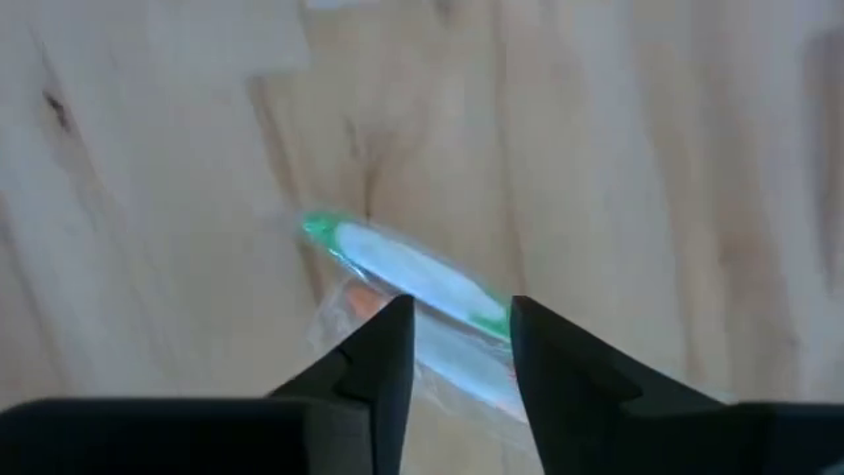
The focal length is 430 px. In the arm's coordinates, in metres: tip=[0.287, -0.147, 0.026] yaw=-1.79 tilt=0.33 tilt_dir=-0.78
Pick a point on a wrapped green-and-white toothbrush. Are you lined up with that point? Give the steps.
Wrapped green-and-white toothbrush: at (401, 269)
Where the gripper would land: (435, 287)
Offset right in the picture ≈ -0.011 m
Offset up in the picture ≈ 0.007 m
Picture right, in the arm's axes = (cos(yaw), sin(yaw)) = (cos(-1.79), sin(-1.79)) = (-0.217, -0.976)
Picture up, in the arm's axes = (-sin(yaw), cos(yaw)) = (0.976, -0.217)
Move = offset right * picture right + offset up * picture up = -0.011 * (-0.217, -0.976) + 0.007 * (0.976, -0.217) = (0.009, 0.009) m
New position = tip + move = (0.287, -0.147) + (0.009, 0.009) = (0.296, -0.138) m
Distance to move = sqrt(0.009^2 + 0.009^2) = 0.013 m
Lined up (within 0.02 m)? 0.013 < 0.02, so yes
